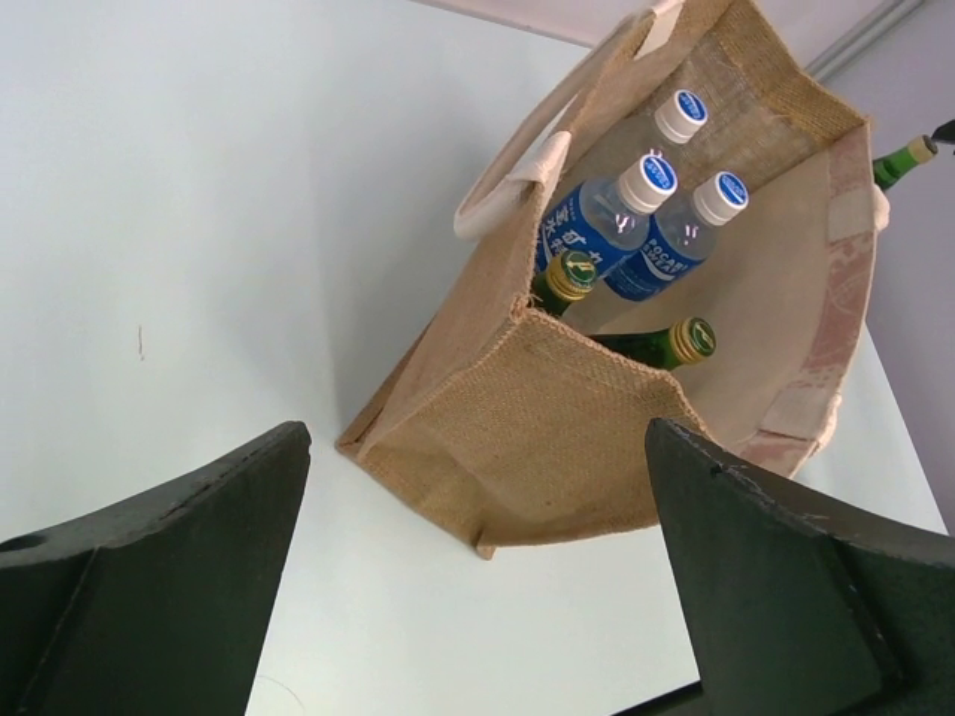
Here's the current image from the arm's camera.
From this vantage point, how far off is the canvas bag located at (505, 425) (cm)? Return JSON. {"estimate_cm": 30.2}
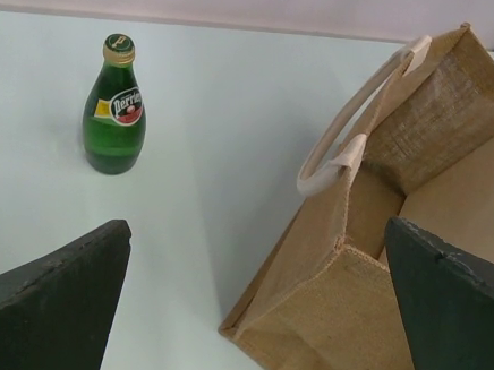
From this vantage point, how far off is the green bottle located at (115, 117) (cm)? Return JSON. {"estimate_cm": 43.8}
